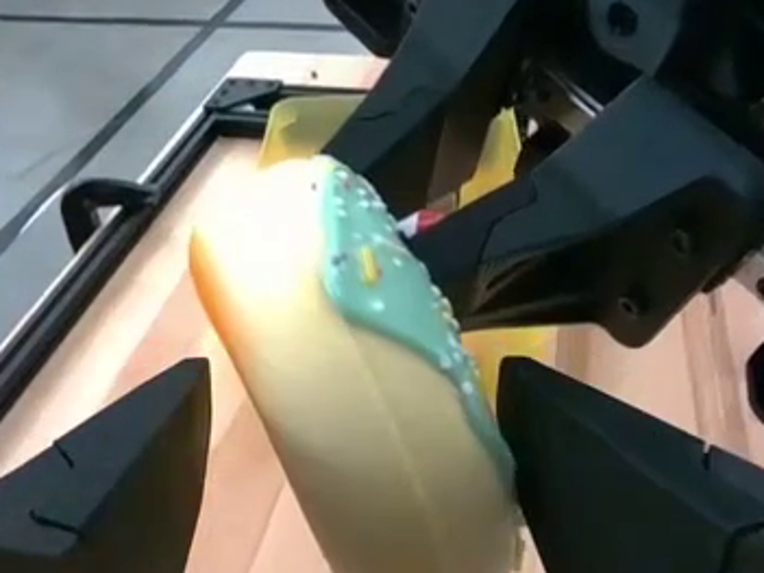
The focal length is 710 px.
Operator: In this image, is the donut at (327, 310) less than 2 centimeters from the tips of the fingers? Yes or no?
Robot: No.
